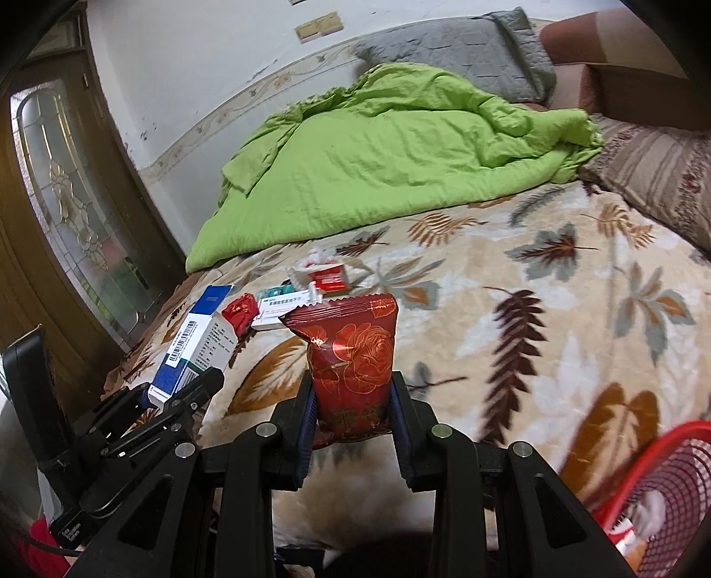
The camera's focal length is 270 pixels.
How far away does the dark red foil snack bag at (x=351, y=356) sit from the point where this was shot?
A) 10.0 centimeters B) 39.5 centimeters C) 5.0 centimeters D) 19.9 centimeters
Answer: A) 10.0 centimeters
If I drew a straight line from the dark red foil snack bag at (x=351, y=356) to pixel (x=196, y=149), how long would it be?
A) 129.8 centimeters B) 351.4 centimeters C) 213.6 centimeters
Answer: A) 129.8 centimeters
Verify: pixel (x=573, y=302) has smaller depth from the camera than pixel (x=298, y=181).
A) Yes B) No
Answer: A) Yes
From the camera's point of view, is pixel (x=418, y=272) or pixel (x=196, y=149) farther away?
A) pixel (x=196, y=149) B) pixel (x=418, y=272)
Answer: A) pixel (x=196, y=149)
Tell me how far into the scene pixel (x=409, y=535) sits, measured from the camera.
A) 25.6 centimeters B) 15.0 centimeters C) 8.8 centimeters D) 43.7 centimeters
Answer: B) 15.0 centimeters
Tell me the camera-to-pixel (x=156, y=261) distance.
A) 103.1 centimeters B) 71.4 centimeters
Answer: A) 103.1 centimeters
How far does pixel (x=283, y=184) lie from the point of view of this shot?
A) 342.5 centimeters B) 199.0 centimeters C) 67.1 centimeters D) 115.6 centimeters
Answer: C) 67.1 centimeters
